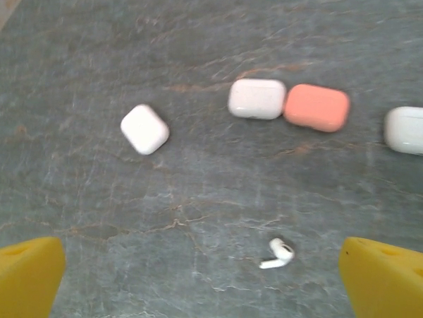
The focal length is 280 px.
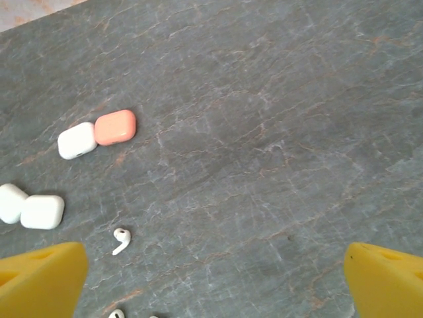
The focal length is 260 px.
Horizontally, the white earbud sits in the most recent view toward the left.
